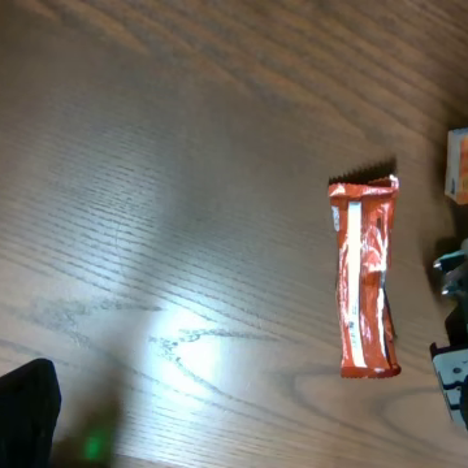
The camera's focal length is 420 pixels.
Gripper needs to go left or right to reach the orange packet at (362, 202)?
right
Camera distance of the orange packet at (362, 202) in cm?
31.5 cm
